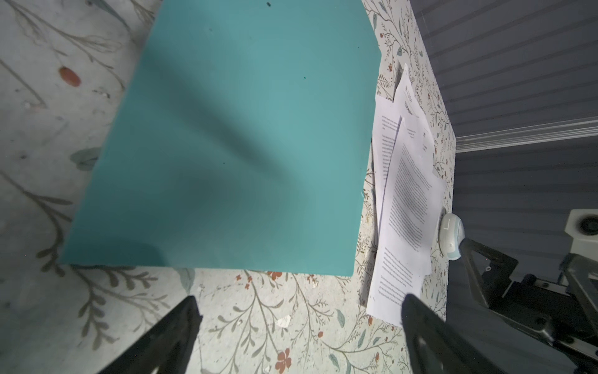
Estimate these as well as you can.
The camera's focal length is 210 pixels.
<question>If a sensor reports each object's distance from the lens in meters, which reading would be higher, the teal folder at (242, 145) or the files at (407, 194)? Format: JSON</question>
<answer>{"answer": "the files"}</answer>
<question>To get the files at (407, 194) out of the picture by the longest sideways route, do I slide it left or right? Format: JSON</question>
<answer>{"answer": "left"}</answer>
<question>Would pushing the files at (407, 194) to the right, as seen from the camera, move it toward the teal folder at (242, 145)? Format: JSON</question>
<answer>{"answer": "no"}</answer>
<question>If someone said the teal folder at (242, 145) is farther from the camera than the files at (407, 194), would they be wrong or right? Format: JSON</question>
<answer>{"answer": "wrong"}</answer>
